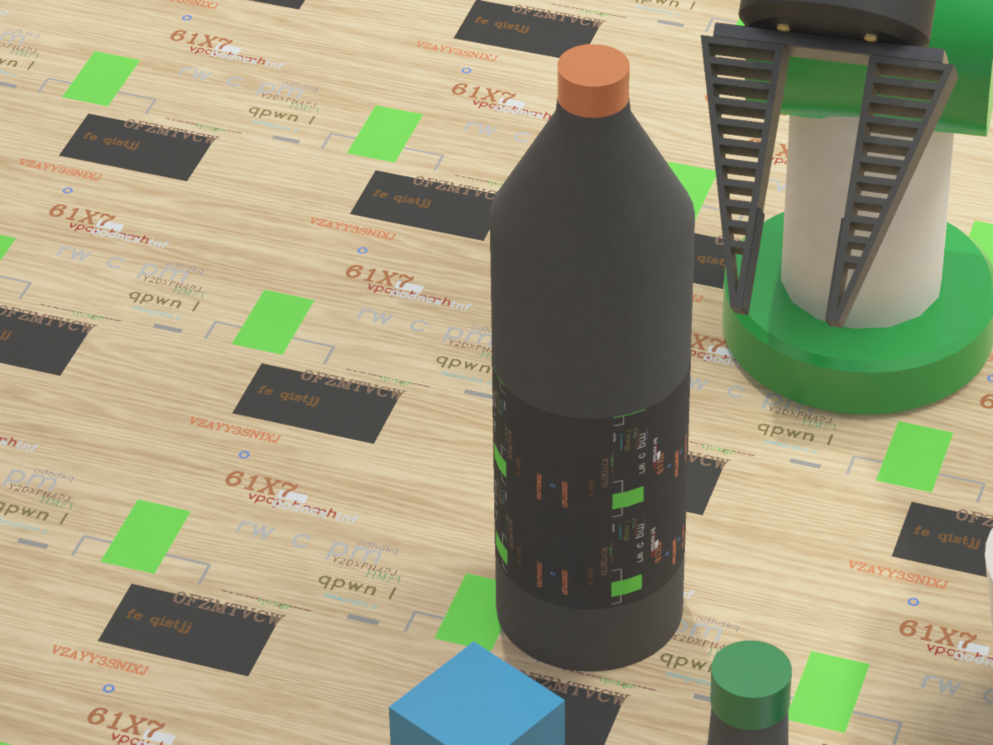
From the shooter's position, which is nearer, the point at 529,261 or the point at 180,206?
the point at 529,261

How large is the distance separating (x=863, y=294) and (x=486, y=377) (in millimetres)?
195

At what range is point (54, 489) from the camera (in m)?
1.768

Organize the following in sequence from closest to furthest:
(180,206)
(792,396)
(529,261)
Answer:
1. (529,261)
2. (792,396)
3. (180,206)

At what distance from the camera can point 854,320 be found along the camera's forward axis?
179.6 cm

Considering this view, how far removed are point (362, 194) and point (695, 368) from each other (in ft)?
0.740

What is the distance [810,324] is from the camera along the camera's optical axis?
1801 millimetres

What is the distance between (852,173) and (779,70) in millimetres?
50

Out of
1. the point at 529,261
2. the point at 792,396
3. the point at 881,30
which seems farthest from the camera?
the point at 792,396

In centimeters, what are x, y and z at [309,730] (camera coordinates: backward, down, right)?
(-164.3, 16.2, -8.4)

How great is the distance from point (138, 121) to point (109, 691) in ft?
1.435

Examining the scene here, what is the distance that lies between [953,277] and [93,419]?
1.434ft

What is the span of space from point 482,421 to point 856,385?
0.609 feet

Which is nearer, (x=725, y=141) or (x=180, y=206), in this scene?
(x=725, y=141)

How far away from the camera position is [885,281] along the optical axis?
178.0 cm

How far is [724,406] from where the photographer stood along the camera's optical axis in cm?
180.8

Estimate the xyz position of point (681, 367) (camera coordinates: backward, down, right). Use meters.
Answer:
(-1.580, -0.002, 0.081)

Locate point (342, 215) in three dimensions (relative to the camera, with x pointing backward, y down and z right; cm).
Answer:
(-192.9, -8.3, -8.2)

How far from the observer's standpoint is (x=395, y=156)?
6.455ft

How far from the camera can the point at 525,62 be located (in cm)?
203.2

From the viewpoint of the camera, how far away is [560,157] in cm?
151.1

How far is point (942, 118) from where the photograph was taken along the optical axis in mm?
1697

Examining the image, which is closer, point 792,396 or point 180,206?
point 792,396
